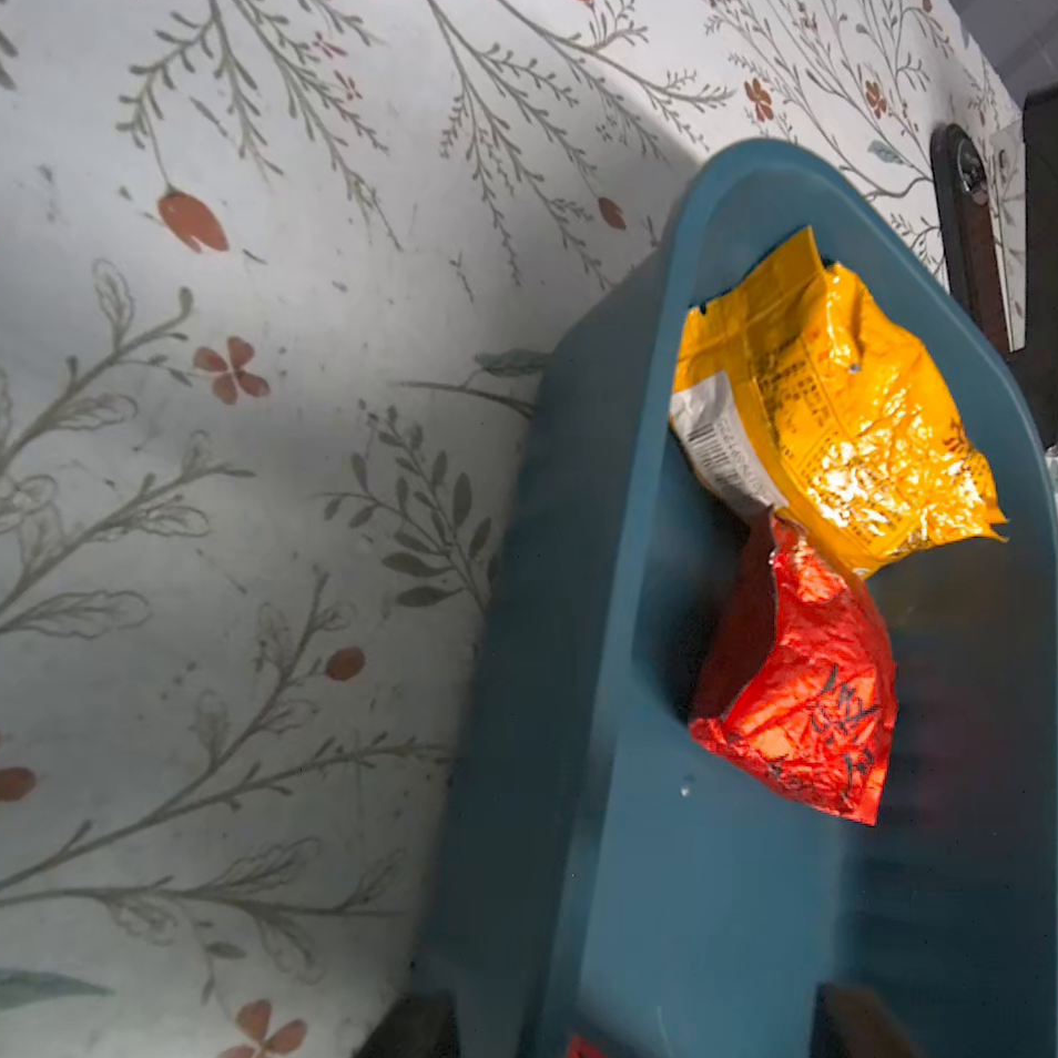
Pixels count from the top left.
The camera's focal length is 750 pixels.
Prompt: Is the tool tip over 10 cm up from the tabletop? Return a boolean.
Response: False.

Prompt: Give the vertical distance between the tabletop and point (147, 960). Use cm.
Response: 0.0 cm.

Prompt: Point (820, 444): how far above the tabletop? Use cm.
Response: 4.3 cm.

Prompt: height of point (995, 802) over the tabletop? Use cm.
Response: 5.3 cm.

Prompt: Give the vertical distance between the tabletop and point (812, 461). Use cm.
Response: 4.0 cm.

